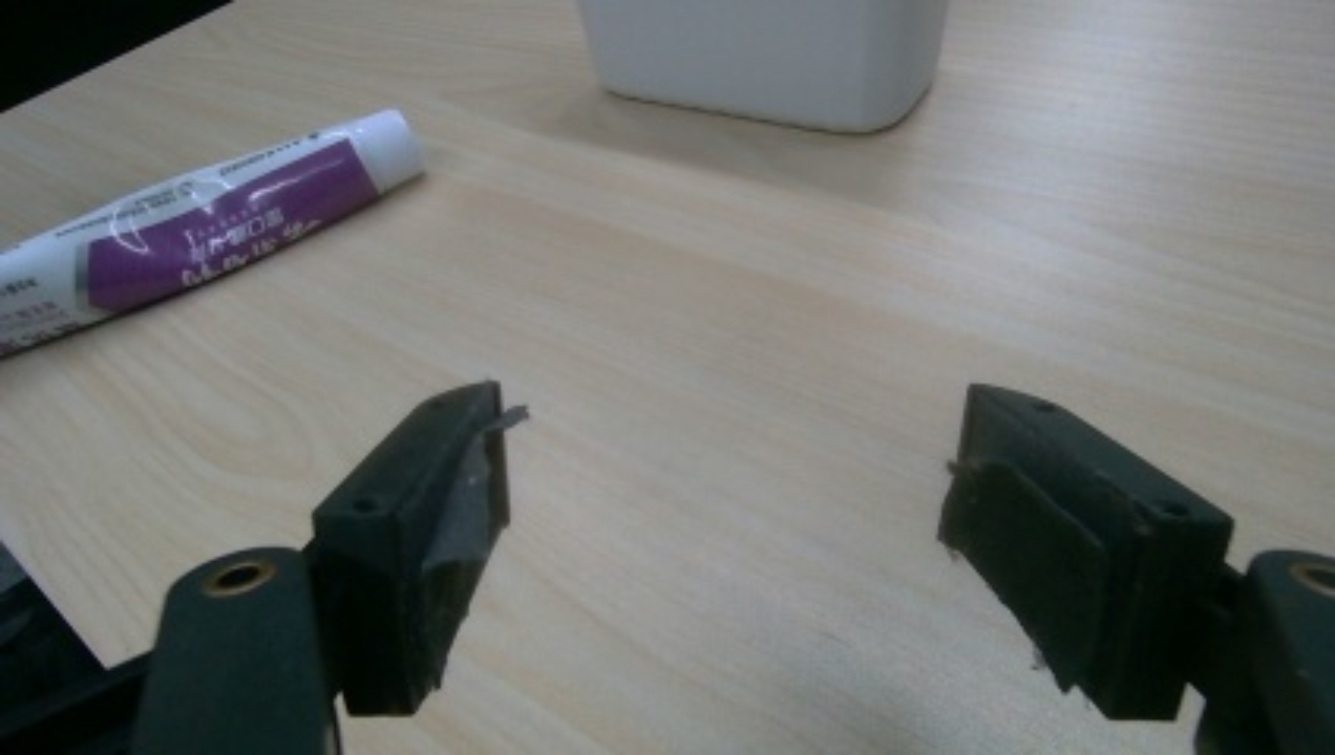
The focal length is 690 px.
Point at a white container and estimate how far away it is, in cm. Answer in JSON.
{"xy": [817, 64], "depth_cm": 24.5}
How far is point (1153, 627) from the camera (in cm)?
6.7
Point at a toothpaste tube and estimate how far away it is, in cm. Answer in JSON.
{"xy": [206, 221], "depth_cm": 25.6}
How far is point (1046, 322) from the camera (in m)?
0.190
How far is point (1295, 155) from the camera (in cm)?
21.8
